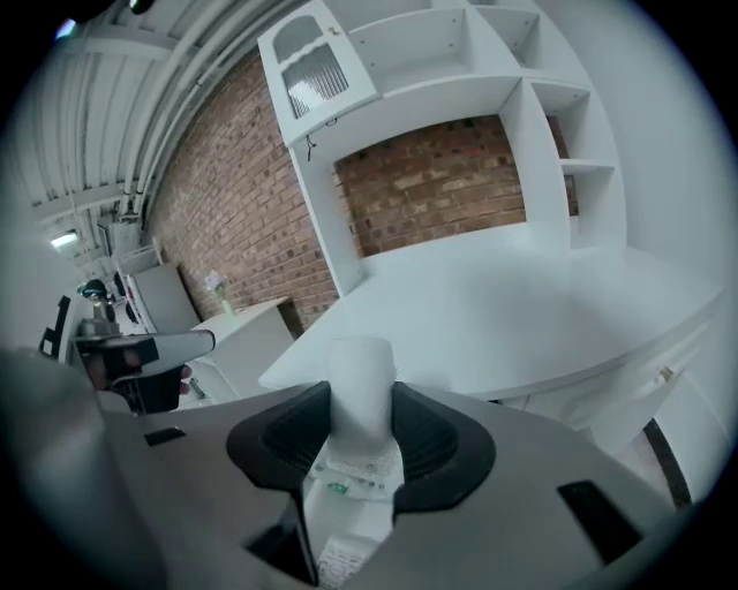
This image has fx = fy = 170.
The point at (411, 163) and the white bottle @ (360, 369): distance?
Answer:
Roughly 29.9 inches.
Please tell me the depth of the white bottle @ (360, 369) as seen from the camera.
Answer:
Roughly 3.9 inches.
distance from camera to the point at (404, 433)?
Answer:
Roughly 3.4 inches.
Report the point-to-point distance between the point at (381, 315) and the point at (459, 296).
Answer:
Roughly 6.3 inches.
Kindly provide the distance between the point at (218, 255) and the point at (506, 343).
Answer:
Roughly 63.3 inches.
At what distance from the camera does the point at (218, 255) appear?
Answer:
Roughly 41.6 inches.
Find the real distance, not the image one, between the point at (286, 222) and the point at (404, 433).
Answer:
Roughly 38.5 inches.
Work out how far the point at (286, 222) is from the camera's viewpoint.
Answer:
Roughly 32.4 inches.
